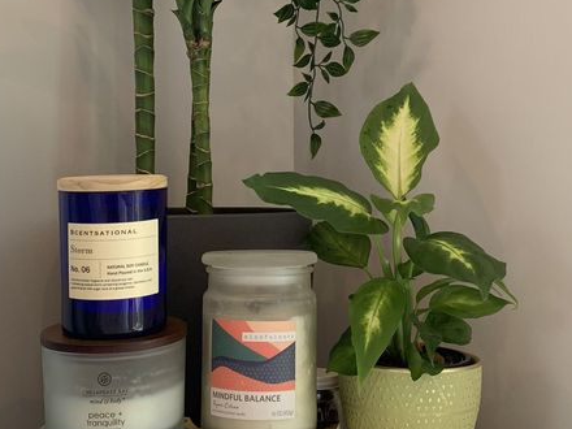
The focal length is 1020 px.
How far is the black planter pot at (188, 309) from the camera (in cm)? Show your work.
Endpoints: (196, 214), (196, 424)
Actual span ~ 21.6 cm
Apparent span = 424 - 214 = 210 px
Depth = focal length * actual span / apparent span = 1020 * 21.6 / 210 = 104.9 cm
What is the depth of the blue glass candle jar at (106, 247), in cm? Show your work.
Endpoints: (110, 174), (110, 340)
Actual span ~ 14.2 cm
Apparent span = 340 - 174 = 166 px
Depth = focal length * actual span / apparent span = 1020 * 14.2 / 166 = 87.3 cm
